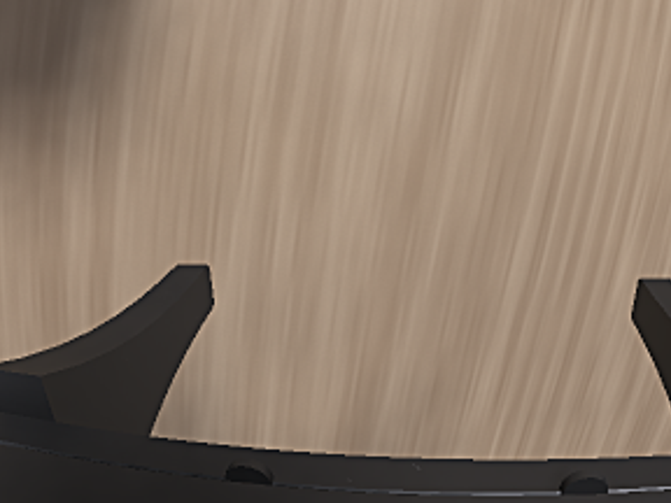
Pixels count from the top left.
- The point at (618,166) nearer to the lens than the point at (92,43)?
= No.
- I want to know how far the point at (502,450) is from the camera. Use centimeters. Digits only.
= 26.2
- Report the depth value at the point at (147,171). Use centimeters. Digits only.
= 19.6
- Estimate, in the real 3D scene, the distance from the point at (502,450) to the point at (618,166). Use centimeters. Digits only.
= 13.7
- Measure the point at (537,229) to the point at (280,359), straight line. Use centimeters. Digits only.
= 11.1
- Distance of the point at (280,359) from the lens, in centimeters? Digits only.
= 22.7
